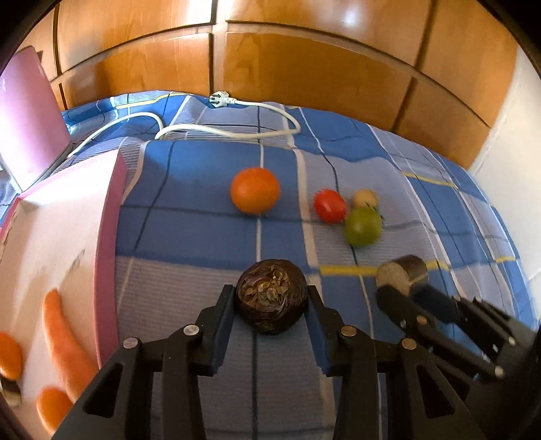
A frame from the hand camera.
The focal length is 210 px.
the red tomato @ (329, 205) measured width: 1.1 in.
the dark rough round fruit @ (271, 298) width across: 1.5 in.
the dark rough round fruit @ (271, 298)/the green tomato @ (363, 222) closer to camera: The dark rough round fruit.
